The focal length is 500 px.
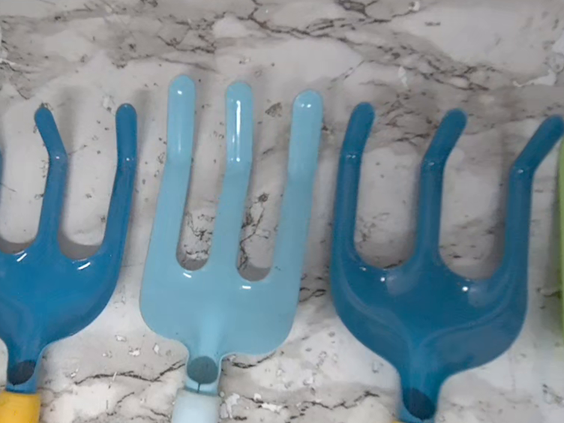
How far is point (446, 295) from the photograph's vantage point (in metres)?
0.209

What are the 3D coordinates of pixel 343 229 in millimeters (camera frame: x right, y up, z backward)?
(22, -8, -215)

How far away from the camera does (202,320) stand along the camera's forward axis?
7.72 inches

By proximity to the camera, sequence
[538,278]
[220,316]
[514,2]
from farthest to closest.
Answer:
[514,2], [538,278], [220,316]

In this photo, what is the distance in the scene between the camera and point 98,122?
21.9 centimetres

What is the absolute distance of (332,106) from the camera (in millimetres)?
230

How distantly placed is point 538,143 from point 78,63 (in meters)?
0.187

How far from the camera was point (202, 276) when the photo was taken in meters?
0.202

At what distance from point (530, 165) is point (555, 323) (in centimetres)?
5.7

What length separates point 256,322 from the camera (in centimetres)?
19.7

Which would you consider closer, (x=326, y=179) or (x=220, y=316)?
(x=220, y=316)

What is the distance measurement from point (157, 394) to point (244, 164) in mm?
96

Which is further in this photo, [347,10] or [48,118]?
[347,10]

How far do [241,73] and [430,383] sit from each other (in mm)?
139

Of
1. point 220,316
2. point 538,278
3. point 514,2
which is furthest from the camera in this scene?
point 514,2

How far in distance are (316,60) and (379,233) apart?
2.89 inches

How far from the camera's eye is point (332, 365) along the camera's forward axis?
0.681 feet

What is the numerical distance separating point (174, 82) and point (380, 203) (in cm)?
9.5

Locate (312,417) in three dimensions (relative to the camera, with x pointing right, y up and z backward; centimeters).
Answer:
(1.1, -7.7, -20.2)

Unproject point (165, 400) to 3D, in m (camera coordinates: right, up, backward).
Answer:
(-0.048, -0.073, -0.197)

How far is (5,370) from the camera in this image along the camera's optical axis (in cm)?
18.1

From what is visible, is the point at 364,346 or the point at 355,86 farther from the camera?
the point at 355,86

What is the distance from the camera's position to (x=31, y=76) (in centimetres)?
22.0
